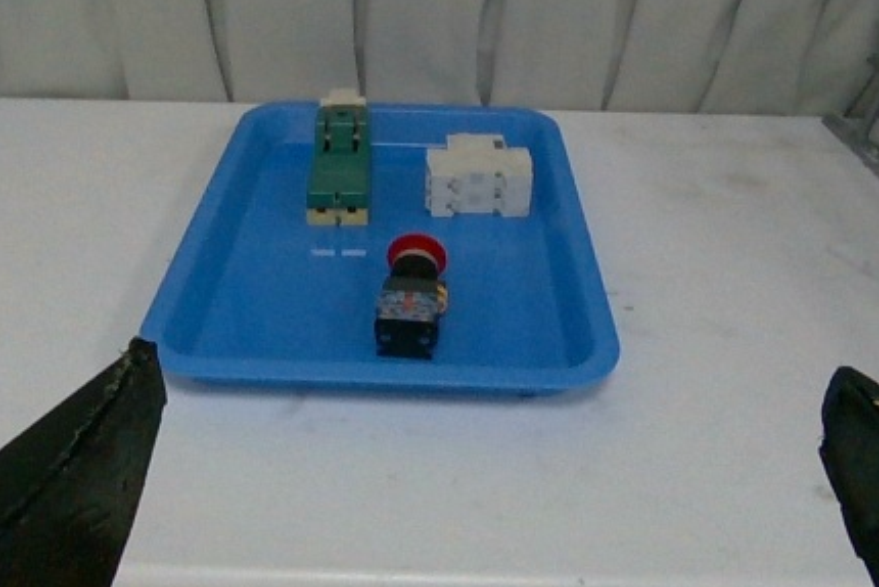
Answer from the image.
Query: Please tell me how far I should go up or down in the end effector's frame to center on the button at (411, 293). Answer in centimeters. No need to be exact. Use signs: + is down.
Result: 23
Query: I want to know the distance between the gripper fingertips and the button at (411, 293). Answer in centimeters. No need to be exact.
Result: 38
